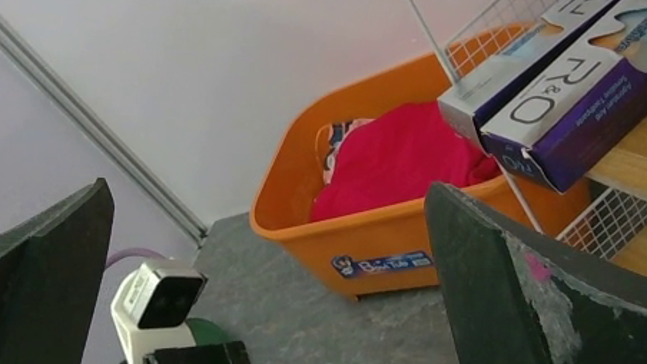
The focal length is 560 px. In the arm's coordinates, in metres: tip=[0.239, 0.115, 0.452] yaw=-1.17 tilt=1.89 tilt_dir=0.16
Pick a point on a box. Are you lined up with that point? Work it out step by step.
Box: at (556, 129)
Going straight down, the gripper lands at: (327, 266)
Error right in the picture ≈ 0.097 m
Error up in the picture ≈ 0.165 m
Picture right, in the arm's axes = (cos(yaw), sin(yaw)) = (cos(-1.17), sin(-1.17)) = (0.390, -0.921)
Picture up, in the arm's axes = (-sin(yaw), cos(yaw)) = (0.921, 0.390)
Move = error right · picture right + error up · picture up = 0.097 · (0.390, -0.921) + 0.165 · (0.921, 0.390) = (0.190, -0.025) m
Goal = tip + move = (0.239, 0.115) + (0.190, -0.025) = (0.429, 0.090) m
Distance to move = √(0.190² + (-0.025)²) = 0.192 m
Lined up (within 0.02 m)? 0.192 ≥ 0.02, so no
